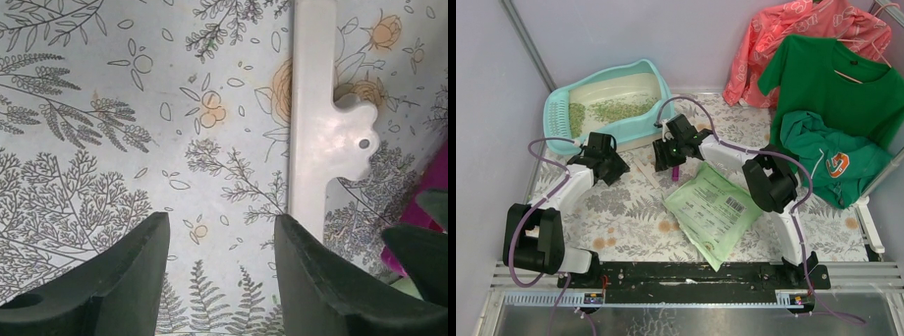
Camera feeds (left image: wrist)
Prompt: how far left or right do the fingers have to go to be in line with the slim white plastic clip at (x=314, y=123)
Round it. Write numbers in words.
Response: five centimetres right

Prompt: Along the approach axis, how far is the slim white plastic clip at (x=314, y=123) ahead of the jaws? Round it. Write numbers in words.
Response: seven centimetres

